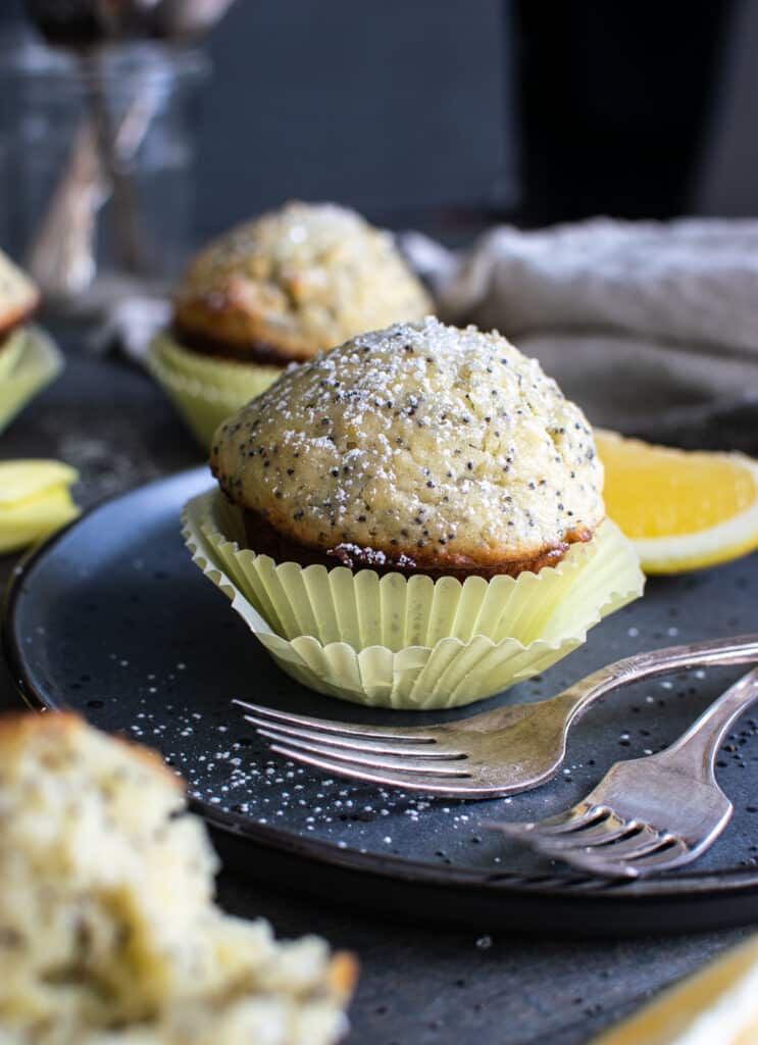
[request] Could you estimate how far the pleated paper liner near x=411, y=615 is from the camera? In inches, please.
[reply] Roughly 13.5 inches.
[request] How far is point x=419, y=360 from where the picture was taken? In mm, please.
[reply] Approximately 351 millimeters.
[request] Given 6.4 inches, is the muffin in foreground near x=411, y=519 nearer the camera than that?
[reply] No.
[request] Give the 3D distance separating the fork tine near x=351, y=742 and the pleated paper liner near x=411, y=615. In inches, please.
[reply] Approximately 1.4 inches.
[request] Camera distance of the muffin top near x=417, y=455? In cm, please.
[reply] Its depth is about 34.1 centimeters.
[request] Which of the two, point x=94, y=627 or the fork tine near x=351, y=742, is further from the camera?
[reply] The more distant is point x=94, y=627.
